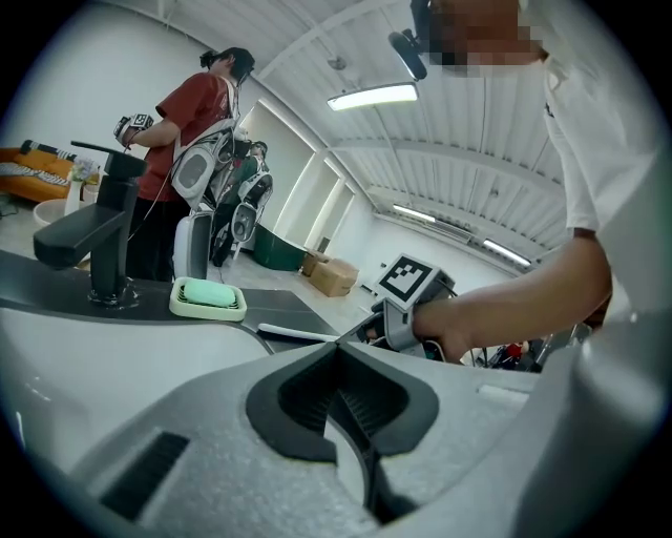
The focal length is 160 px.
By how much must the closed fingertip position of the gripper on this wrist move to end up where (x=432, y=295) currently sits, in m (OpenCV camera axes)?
(0.109, -0.015, 0.065)

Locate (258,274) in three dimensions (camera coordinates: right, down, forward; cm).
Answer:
(-121.8, 16.0, 234.9)

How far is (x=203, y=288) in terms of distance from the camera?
8.87 inches

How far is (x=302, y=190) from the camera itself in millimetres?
3237

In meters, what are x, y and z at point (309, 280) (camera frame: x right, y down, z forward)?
(-0.567, 0.323, 3.278)

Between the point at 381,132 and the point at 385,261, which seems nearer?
the point at 381,132

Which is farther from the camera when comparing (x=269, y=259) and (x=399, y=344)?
(x=269, y=259)

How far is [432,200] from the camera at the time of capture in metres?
3.309

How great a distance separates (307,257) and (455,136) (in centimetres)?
342.4

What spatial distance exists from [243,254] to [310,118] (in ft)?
9.358

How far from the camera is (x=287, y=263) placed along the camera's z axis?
121.93 inches

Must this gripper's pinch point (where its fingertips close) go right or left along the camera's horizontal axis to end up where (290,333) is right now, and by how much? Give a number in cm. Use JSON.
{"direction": "left", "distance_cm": 9.1}

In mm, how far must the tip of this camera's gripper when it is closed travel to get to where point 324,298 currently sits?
2760

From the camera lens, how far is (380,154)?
109.07 inches

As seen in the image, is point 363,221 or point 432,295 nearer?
point 432,295

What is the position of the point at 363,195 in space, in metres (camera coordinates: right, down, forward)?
(0.865, -2.163, 4.725)

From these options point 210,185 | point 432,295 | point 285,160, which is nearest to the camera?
point 432,295

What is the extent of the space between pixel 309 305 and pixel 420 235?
389.9 centimetres

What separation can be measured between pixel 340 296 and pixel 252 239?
2.129m

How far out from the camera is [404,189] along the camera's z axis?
3595 millimetres

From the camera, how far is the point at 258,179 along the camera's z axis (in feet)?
5.483

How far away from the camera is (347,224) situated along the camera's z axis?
191.87 inches

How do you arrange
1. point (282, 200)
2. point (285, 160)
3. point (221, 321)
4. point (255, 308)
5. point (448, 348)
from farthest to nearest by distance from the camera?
point (282, 200) > point (285, 160) > point (255, 308) > point (221, 321) > point (448, 348)

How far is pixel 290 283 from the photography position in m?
2.700

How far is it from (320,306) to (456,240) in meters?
4.040

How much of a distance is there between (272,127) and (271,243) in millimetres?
2133

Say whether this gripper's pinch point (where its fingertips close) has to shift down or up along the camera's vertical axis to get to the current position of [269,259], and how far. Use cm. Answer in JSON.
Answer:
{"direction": "up", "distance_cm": 15.4}
